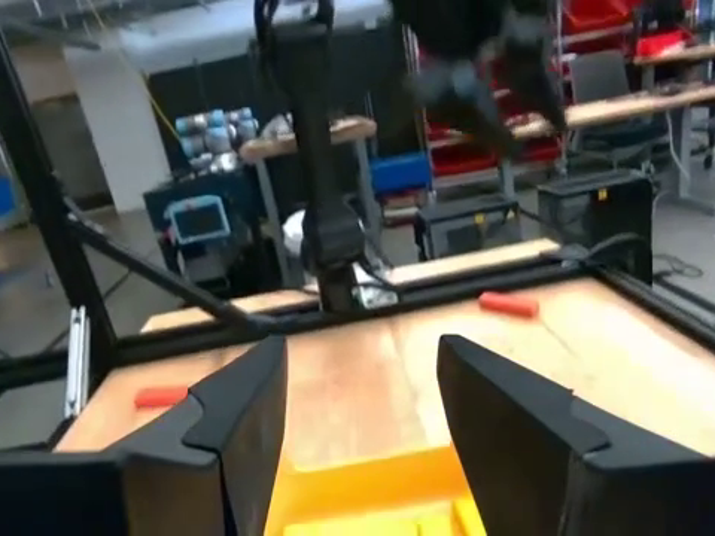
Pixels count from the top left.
- Depth ordering question: point 668,78 in front of point 307,326 relative to the camera?
= no
- What's the camera-distance offset of point 51,378 beyond point 79,438? (in meters)
= 0.16
- I want to know how far point 109,213 is from the camera. (in meters)
= 5.01
- Determine whether point 352,48 or point 242,148 is closer to the camera.
= point 242,148
- Give an estimate of the distance between point 109,213 and point 242,148. (in meters)
= 3.14
